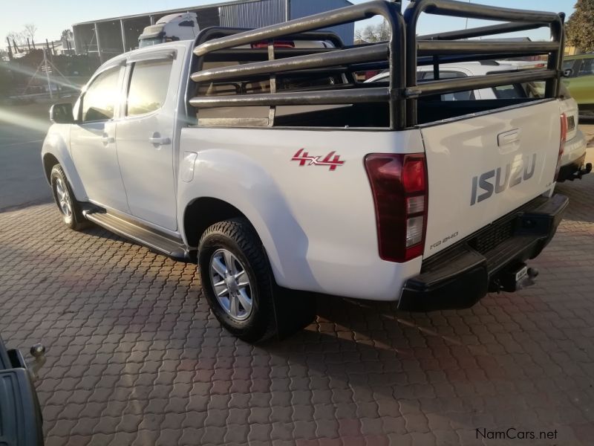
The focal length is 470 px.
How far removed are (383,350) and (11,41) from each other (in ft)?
119

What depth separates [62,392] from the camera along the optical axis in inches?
112

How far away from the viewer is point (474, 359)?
2.97 metres

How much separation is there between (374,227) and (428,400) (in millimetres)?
1141

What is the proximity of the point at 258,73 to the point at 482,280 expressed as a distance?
1693 mm

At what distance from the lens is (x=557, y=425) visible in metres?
2.41

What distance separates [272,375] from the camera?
2.91 m

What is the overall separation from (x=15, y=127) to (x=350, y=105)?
18.2 meters

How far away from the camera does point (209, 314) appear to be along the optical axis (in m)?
3.68

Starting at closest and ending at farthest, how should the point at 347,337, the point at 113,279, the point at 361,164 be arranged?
1. the point at 361,164
2. the point at 347,337
3. the point at 113,279

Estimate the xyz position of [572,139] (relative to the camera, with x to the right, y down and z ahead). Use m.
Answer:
(3.29, -1.00, 5.56)

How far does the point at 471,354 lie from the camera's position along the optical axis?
3.01 metres

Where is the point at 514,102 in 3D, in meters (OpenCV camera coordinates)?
(1.56, -0.86, 3.34)

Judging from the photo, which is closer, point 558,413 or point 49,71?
point 558,413

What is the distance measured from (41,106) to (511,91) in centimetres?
2376

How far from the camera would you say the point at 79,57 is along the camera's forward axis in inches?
1145

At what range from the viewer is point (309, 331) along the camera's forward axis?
11.1ft

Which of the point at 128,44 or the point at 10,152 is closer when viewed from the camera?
the point at 10,152

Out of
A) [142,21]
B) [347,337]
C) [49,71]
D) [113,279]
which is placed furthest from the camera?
[142,21]

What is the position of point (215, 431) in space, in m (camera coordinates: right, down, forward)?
(-0.43, 1.11, 2.48)

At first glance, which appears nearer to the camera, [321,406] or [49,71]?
[321,406]

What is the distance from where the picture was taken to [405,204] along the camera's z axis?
212 cm

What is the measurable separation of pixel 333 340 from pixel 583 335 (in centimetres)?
170
